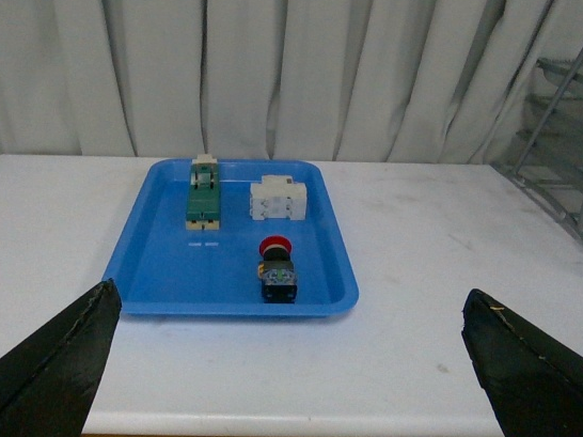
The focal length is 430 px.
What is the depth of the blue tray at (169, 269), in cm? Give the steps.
Real size ≈ 25.6 cm
Opposite edges: (121, 237), (341, 239)
Apparent size = √((341 - 121)² + (239 - 237)²) = 220 px
Depth = focal length × real size / apparent size = 430 × 25.6 / 220 = 50.0 cm
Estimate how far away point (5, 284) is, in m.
0.471
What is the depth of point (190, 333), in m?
0.416
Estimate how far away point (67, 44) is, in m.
0.620
